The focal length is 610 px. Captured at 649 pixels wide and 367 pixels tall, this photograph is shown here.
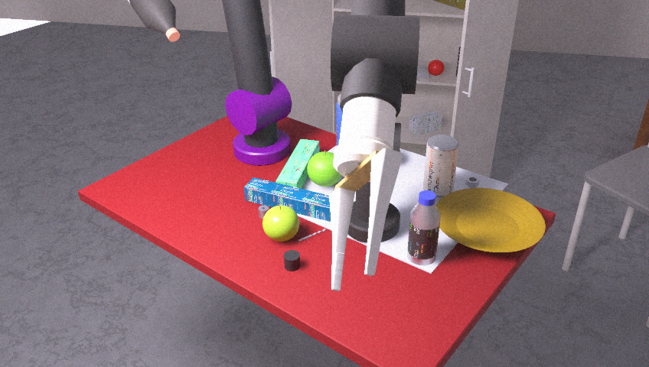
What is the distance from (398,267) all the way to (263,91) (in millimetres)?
516

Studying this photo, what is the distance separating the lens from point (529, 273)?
98.47 inches

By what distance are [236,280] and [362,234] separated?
256 mm

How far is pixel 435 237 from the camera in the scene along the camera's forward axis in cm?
110.1

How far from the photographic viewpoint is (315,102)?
8.797 feet

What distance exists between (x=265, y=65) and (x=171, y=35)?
287 millimetres

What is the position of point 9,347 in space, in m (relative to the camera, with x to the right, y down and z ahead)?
(-1.141, 0.595, 2.201)

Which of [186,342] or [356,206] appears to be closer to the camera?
[356,206]

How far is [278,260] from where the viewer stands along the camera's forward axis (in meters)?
1.149

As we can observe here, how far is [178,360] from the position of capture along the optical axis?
2142mm

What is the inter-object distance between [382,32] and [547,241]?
2265mm

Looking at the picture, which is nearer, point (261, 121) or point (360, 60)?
point (360, 60)

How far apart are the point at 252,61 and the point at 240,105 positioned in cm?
10.4

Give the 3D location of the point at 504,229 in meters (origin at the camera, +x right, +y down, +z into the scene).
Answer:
(0.359, 0.092, 1.209)

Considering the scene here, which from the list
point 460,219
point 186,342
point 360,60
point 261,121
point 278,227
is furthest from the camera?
point 186,342

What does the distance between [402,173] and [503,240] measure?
30.3 cm

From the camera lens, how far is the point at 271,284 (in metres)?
1.093

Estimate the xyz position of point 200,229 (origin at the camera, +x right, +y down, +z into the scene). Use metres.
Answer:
(-0.252, 0.094, 1.232)

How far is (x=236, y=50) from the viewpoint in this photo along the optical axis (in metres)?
1.329

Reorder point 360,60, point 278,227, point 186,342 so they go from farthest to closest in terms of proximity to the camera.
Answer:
point 186,342 > point 278,227 > point 360,60

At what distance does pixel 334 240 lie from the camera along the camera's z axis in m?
0.650

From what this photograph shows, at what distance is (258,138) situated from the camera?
1425mm
